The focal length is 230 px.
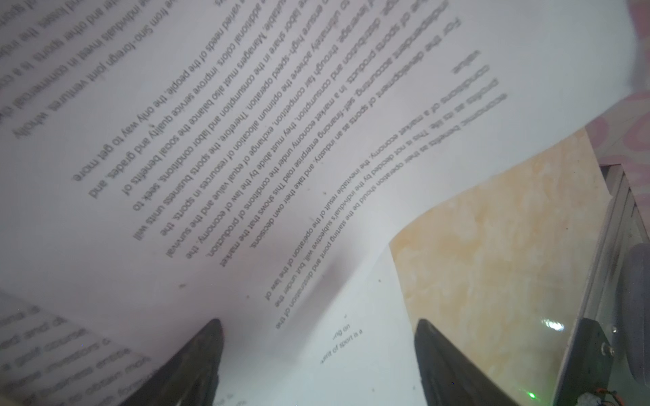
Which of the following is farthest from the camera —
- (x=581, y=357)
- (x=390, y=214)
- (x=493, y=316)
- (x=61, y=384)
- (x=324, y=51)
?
(x=581, y=357)

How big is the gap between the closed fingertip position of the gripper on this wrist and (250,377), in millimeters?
39

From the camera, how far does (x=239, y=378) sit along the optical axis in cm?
10.1

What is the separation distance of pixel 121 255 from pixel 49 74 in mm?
61

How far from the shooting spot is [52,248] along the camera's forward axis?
0.250 ft

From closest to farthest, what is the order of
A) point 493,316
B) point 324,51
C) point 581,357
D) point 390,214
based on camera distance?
point 324,51 → point 390,214 → point 493,316 → point 581,357

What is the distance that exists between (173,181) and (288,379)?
3.96 inches

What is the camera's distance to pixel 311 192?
115 millimetres

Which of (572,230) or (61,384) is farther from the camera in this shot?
(572,230)

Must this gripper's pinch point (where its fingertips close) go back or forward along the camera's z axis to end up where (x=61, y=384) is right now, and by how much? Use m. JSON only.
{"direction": "back", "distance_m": 0.018}

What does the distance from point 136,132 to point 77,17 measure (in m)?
0.039

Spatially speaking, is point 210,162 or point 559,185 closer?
point 210,162

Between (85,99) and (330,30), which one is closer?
(85,99)

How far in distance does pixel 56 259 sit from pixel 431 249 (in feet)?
0.599

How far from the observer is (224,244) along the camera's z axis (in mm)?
99

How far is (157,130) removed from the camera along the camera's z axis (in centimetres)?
8.9

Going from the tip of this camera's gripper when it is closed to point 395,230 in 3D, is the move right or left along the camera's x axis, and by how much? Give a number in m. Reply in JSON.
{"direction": "right", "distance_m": 0.048}

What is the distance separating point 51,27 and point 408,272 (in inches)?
7.45

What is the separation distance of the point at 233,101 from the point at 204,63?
0.017 m

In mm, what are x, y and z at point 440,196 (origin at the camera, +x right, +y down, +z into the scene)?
(85, -4, 157)

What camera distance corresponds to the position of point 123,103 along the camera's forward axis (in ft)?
0.276

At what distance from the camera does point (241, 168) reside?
0.333 feet

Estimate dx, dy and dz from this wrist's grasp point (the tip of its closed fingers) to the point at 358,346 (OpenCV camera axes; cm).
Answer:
(2.4, 2.5, 3.4)

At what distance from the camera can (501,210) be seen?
0.191 metres

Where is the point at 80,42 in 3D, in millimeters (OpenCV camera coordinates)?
(-82, -52, 79)

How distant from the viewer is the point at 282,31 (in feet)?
0.345

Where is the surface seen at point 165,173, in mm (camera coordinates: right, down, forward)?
(-60, -11, 90)
